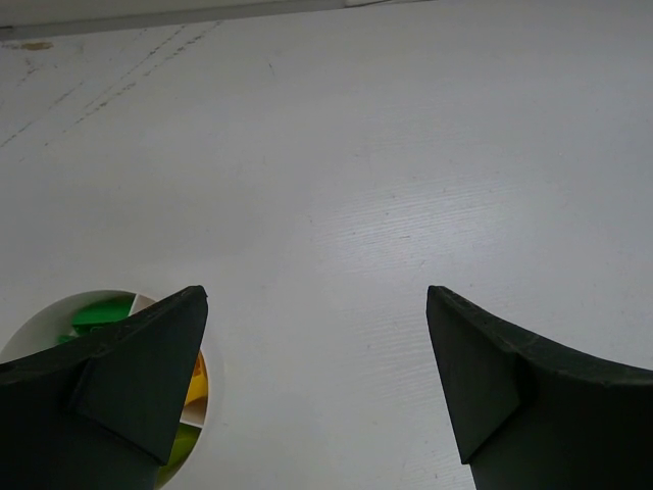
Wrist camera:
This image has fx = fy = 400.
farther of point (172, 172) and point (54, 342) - Point (172, 172)
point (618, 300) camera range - 0.418 m
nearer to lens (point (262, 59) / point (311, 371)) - Point (311, 371)
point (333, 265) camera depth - 0.395 m
